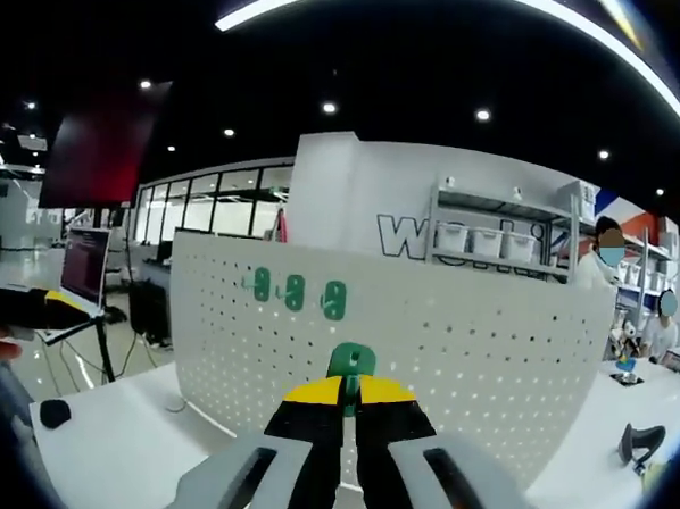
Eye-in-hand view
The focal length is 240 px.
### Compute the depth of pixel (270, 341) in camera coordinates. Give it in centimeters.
Somewhere near 29.6 centimeters.

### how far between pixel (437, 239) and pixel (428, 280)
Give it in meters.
approx 1.904 meters

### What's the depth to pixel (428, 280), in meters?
Its depth is about 0.233 meters.

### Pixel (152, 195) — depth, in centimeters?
I'd say 489.1 centimeters.

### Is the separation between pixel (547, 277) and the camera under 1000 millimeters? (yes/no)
no

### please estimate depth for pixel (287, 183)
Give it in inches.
142.0 inches, roughly.

